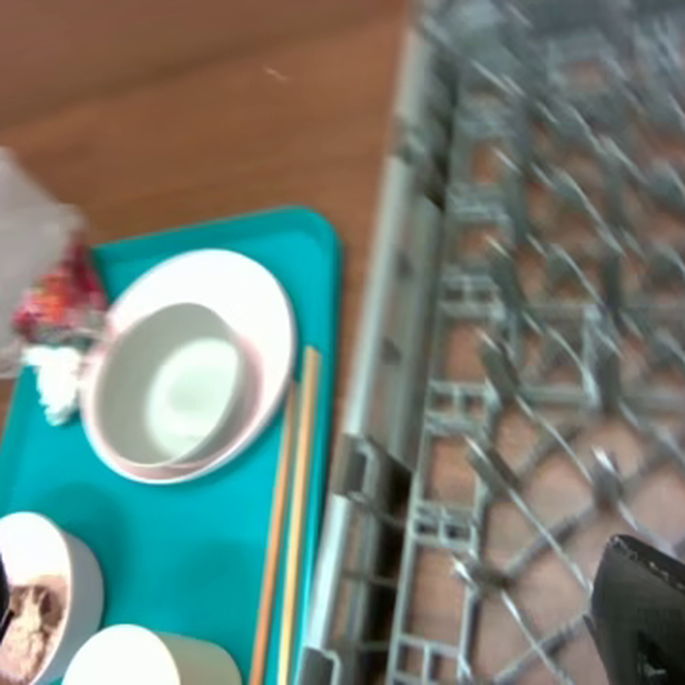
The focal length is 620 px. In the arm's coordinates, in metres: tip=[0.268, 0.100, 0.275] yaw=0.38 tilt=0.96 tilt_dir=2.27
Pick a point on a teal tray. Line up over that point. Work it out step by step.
Teal tray: pixel (177, 535)
Where the gripper would land: (514, 626)
Error right in the image: about -0.220 m
Error up in the image: about 0.060 m
Image right, in the arm's axes = (cos(yaw), sin(yaw)) = (cos(0.38), sin(0.38)) = (0.929, 0.371)
Image up, in the arm's axes = (-sin(yaw), cos(yaw)) = (-0.371, 0.929)
Move = error right * image right + error up * image up = -0.220 * (0.929, 0.371) + 0.060 * (-0.371, 0.929) = (-0.227, -0.026) m
Target = tip + move = (0.268, 0.100) + (-0.227, -0.026) = (0.041, 0.074) m
Length of the move = sqrt((-0.227)^2 + (-0.026)^2) = 0.228 m
Lined up already (within 0.02 m)? 0.228 >= 0.02, so no
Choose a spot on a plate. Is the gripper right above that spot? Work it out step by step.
Plate: pixel (215, 278)
Where the gripper would land: (514, 626)
Error right in the image: about -0.189 m
Error up in the image: about 0.250 m
Image right, in the arm's axes = (cos(yaw), sin(yaw)) = (cos(0.38), sin(0.38)) = (0.929, 0.371)
Image up, in the arm's axes = (-sin(yaw), cos(yaw)) = (-0.371, 0.929)
Move = error right * image right + error up * image up = -0.189 * (0.929, 0.371) + 0.250 * (-0.371, 0.929) = (-0.268, 0.162) m
Target = tip + move = (0.268, 0.100) + (-0.268, 0.162) = (0.000, 0.262) m
Length of the move = sqrt((-0.268)^2 + 0.162^2) = 0.313 m
Lined up (within 0.02 m)? 0.313 >= 0.02, so no
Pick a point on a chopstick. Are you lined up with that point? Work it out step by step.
Chopstick: pixel (288, 427)
Where the gripper would land: (514, 626)
Error right in the image: about -0.131 m
Error up in the image: about 0.125 m
Image right, in the arm's axes = (cos(yaw), sin(yaw)) = (cos(0.38), sin(0.38)) = (0.929, 0.371)
Image up, in the arm's axes = (-sin(yaw), cos(yaw)) = (-0.371, 0.929)
Move = error right * image right + error up * image up = -0.131 * (0.929, 0.371) + 0.125 * (-0.371, 0.929) = (-0.168, 0.068) m
Target = tip + move = (0.268, 0.100) + (-0.168, 0.068) = (0.100, 0.168) m
Length of the move = sqrt((-0.168)^2 + 0.068^2) = 0.181 m
Lined up (within 0.02 m)? 0.181 >= 0.02, so no
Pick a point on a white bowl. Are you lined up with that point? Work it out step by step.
White bowl: pixel (170, 379)
Where the gripper would land: (514, 626)
Error right in the image: about -0.233 m
Error up in the image: about 0.177 m
Image right, in the arm's axes = (cos(yaw), sin(yaw)) = (cos(0.38), sin(0.38)) = (0.929, 0.371)
Image up, in the arm's axes = (-sin(yaw), cos(yaw)) = (-0.371, 0.929)
Move = error right * image right + error up * image up = -0.233 * (0.929, 0.371) + 0.177 * (-0.371, 0.929) = (-0.282, 0.078) m
Target = tip + move = (0.268, 0.100) + (-0.282, 0.078) = (-0.014, 0.178) m
Length of the move = sqrt((-0.282)^2 + 0.078^2) = 0.293 m
Lined up (within 0.02 m)? 0.293 >= 0.02, so no
